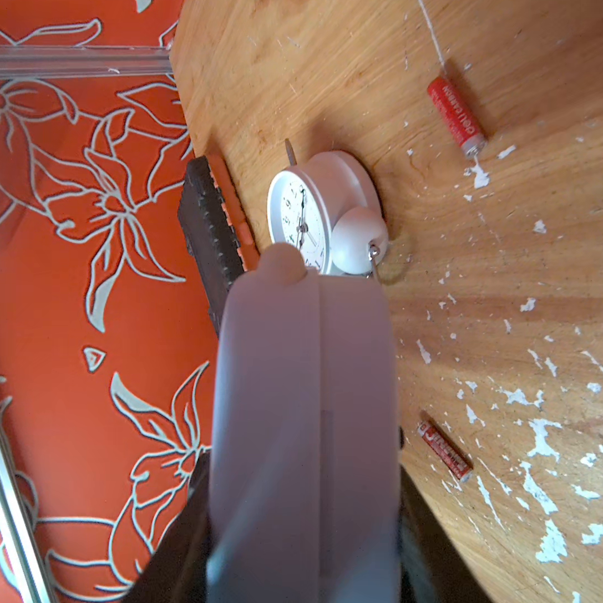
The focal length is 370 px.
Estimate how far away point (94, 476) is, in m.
0.645
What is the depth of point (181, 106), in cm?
76.0
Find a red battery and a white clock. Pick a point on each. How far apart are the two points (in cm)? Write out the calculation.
Red battery: pixel (460, 120), depth ≈ 21.6 cm
White clock: pixel (323, 205), depth ≈ 28.6 cm
Offset in the image plane ≈ 8.3 cm
Depth offset = 28.6 − 21.6 = 7.0 cm
Total distance = √(offset in the image plane² + depth offset²) = √(8.3² + 7.0²) = 10.9 cm
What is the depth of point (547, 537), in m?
0.247
